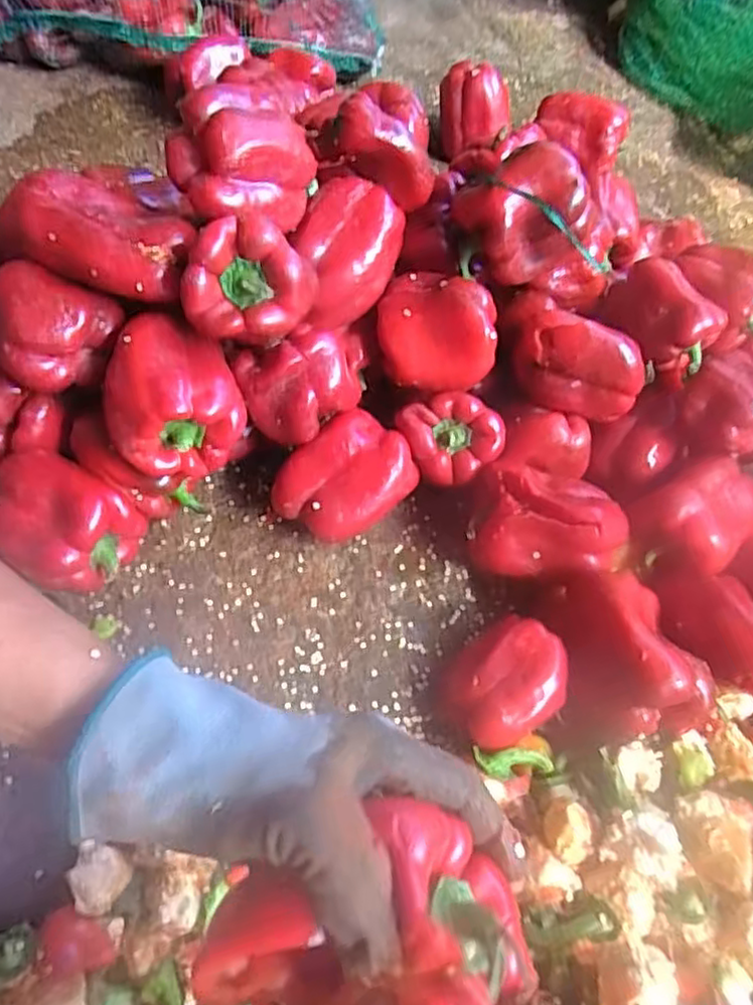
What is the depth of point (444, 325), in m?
0.442
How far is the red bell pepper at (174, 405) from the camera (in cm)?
43.6
